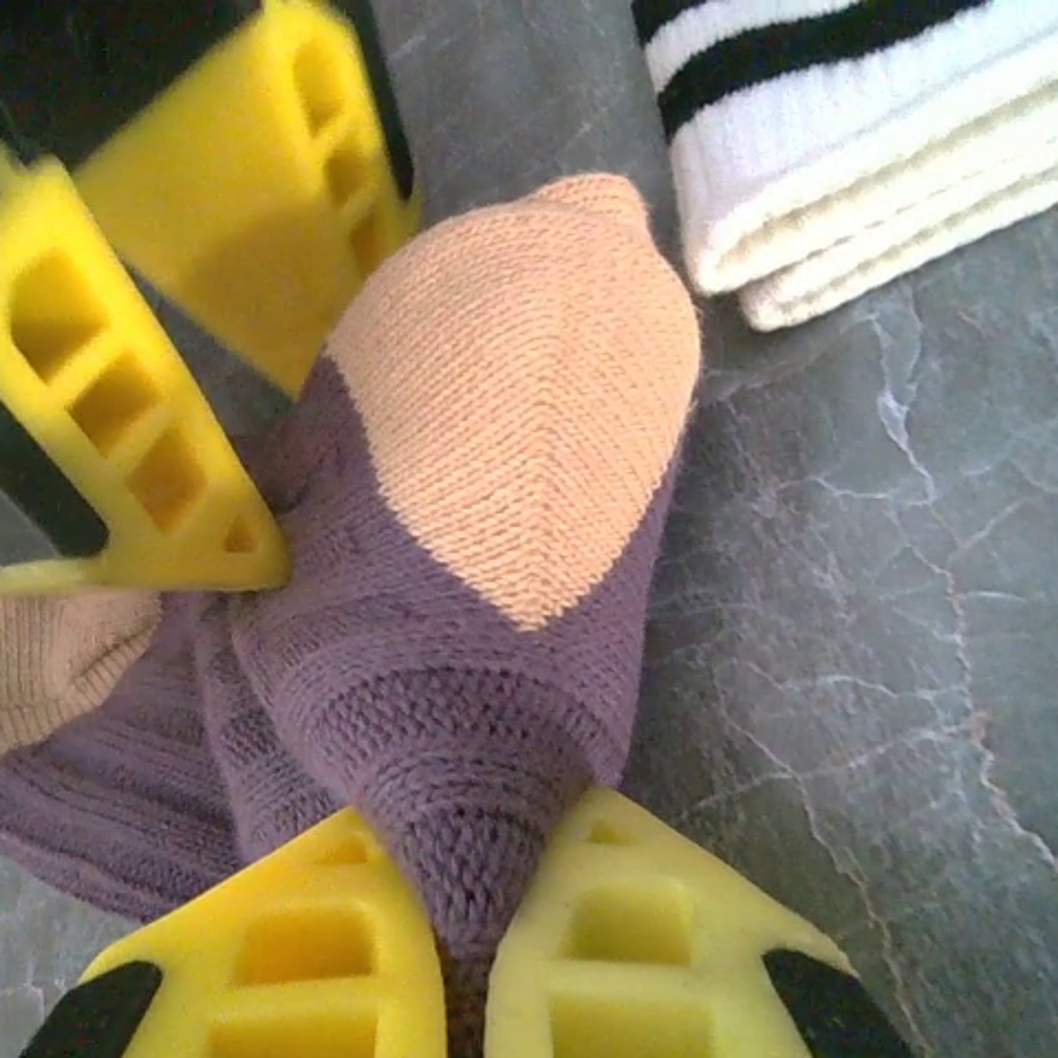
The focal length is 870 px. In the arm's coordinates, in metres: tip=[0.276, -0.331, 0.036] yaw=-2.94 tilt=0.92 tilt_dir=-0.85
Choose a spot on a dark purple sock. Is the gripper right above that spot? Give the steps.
Dark purple sock: at (446, 662)
Spot straight below the gripper: (591, 843)
Error right in the picture ≈ 0.004 m
Error up in the picture ≈ 0.019 m
Picture right, in the arm's axes = (cos(yaw), sin(yaw)) = (cos(-2.94), sin(-2.94)) = (-0.980, -0.200)
Picture up, in the arm's axes = (-sin(yaw), cos(yaw)) = (0.200, -0.980)
Move = error right × picture right + error up × picture up = 0.004 × (-0.980, -0.200) + 0.019 × (0.200, -0.980) = (0.000, -0.019) m
Target = tip + move = (0.276, -0.331) + (0.000, -0.019) = (0.276, -0.350) m
Distance to move = √(0.000² + (-0.019)²) = 0.019 m
Lined up (within 0.02 m)? 0.019 < 0.02, so yes
